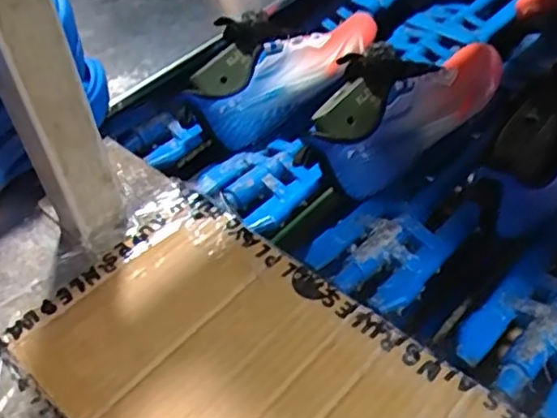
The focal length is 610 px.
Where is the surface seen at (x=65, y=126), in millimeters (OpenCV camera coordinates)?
(-139, -54, 398)

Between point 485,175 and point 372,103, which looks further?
point 372,103

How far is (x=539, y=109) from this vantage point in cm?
46.9

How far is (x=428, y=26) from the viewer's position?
0.732m

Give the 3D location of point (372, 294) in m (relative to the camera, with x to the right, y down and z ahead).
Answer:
(0.074, 0.067, 0.477)

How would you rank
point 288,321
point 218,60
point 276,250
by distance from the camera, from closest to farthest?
point 288,321
point 276,250
point 218,60

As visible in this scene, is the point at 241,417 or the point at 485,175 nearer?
the point at 241,417

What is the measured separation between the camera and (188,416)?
1.225 feet

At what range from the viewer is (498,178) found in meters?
0.458

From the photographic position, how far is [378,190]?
1.797 feet

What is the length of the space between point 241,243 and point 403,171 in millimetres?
178

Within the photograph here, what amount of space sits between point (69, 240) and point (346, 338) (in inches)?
8.91

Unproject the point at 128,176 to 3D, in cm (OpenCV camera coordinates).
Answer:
(-12.9, -2.8, 52.3)

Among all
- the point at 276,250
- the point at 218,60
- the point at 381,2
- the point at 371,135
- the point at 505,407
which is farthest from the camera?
the point at 381,2

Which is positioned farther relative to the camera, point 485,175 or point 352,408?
point 485,175

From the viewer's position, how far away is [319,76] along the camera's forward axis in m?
0.622

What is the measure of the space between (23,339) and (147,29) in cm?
37.6

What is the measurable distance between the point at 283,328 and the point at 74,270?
0.164 meters

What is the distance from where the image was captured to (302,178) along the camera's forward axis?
1.898 ft

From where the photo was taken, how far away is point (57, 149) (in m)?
0.399

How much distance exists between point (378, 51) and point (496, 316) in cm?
25.8

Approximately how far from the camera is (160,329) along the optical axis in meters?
0.414

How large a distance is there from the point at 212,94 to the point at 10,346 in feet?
0.978
